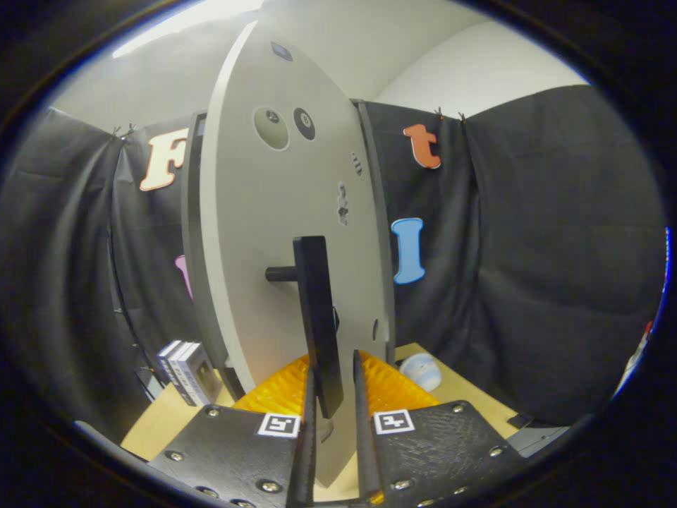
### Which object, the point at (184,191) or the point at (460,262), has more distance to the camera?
the point at (460,262)

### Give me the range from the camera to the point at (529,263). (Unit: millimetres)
346 mm

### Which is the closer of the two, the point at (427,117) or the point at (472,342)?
the point at (427,117)

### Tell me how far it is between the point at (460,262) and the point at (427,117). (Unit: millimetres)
386 mm

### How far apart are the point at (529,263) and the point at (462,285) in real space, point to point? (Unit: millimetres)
168 mm

